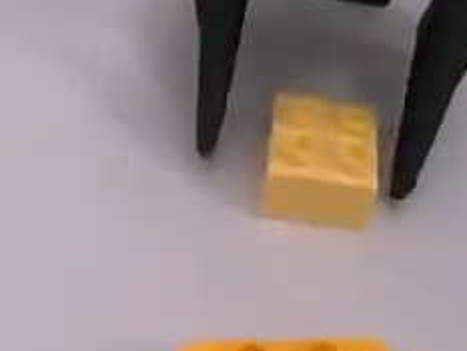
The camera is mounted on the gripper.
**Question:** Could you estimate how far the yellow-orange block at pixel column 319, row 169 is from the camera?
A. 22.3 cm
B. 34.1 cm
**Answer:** A

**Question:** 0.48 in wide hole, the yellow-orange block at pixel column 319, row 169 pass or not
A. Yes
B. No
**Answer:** B

